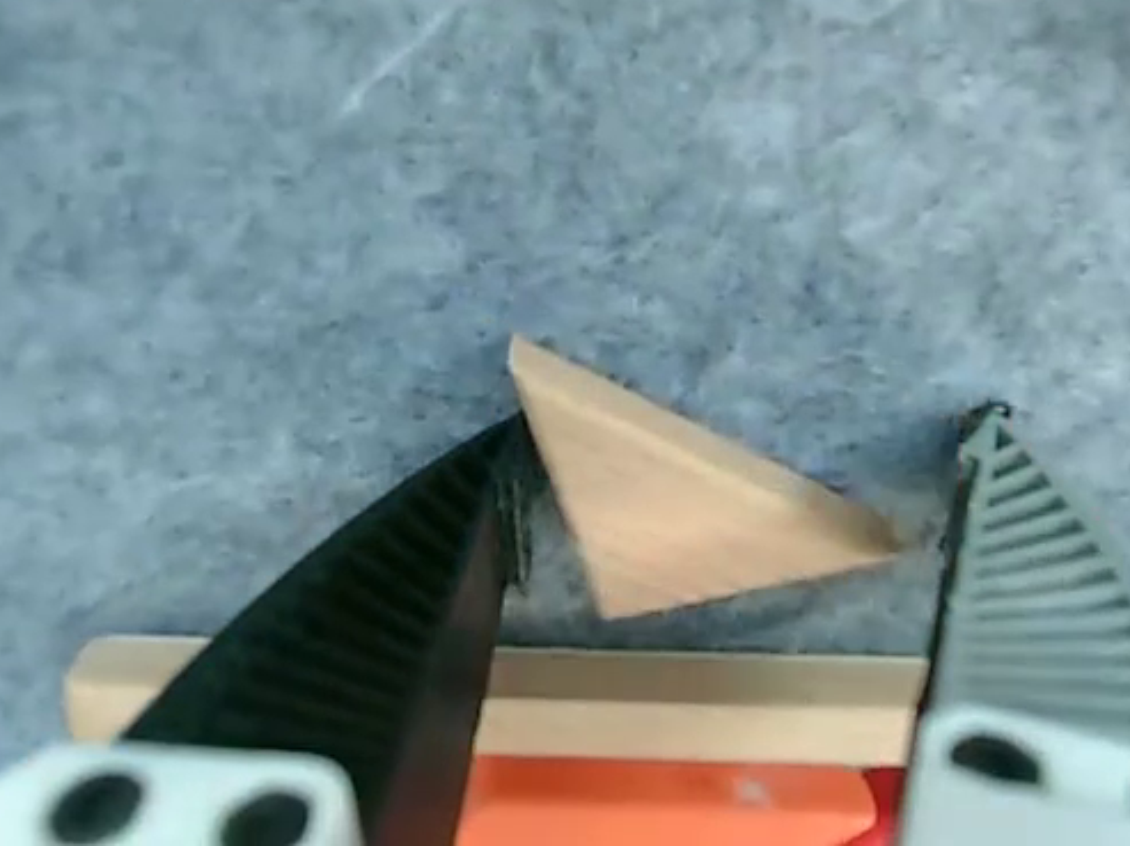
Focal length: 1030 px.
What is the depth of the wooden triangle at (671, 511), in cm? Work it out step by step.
True size ~ 2.2 cm
Edges: (620, 615), (711, 432)
Size in pixels = sqrt((711 - 620)**2 + (615 - 432)**2) = 204 px
Distance from the camera = focal length * true size / size in pixels = 1030 * 2.2 / 204 = 11.1 cm
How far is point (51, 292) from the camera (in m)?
0.111
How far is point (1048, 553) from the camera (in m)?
0.097
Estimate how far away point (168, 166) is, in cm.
10.5
